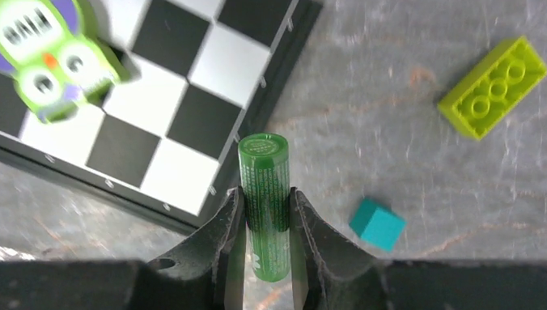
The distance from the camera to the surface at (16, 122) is 19.2 centimeters.
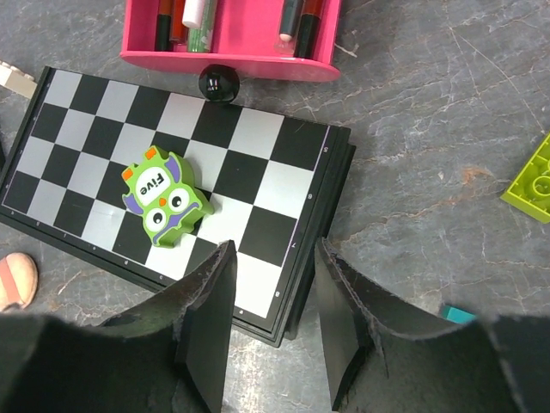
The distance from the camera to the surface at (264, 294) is 25.7 centimeters.
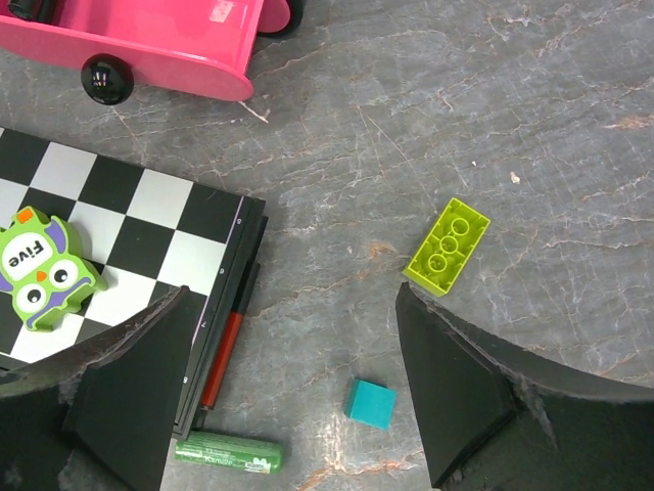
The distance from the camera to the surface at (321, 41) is 37.5 centimeters.
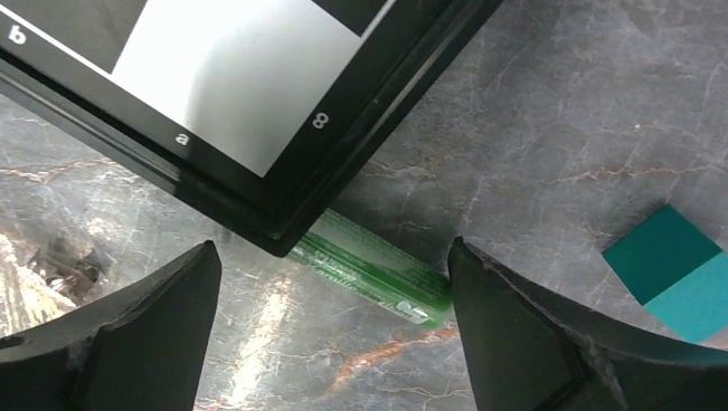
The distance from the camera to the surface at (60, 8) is 8.5 centimeters.
